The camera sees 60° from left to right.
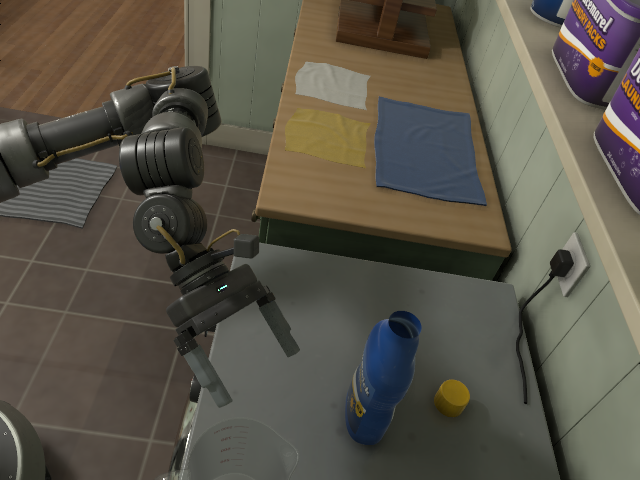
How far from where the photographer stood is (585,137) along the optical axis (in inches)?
23.92

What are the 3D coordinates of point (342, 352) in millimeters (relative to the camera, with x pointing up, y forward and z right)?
(-193, 961, 39)

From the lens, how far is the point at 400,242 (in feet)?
4.04

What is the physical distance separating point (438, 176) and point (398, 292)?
392mm

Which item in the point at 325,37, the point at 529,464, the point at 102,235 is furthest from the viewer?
the point at 102,235

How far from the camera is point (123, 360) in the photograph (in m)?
1.82

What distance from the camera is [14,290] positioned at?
194.2 centimetres

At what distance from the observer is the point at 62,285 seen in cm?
199.0

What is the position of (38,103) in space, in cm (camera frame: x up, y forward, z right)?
(66.1, 271.0, -136.3)

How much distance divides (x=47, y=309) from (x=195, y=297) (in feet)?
4.92

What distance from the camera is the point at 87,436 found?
163.2cm

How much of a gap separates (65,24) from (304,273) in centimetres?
296.7

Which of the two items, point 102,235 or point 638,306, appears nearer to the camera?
point 638,306

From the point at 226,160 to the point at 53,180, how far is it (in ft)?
2.45

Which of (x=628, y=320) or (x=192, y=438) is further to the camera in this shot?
(x=192, y=438)

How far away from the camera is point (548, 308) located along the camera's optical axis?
105.4 centimetres

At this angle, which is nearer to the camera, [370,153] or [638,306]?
[638,306]

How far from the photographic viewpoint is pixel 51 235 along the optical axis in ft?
7.03

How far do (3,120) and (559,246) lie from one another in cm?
250.7

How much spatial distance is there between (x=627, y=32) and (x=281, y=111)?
0.95 meters

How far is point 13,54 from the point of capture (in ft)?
9.76

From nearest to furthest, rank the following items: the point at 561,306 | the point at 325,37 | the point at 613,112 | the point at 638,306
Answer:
the point at 638,306
the point at 613,112
the point at 561,306
the point at 325,37

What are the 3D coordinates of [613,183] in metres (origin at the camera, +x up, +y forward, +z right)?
(0.056, 0.552, 0.290)
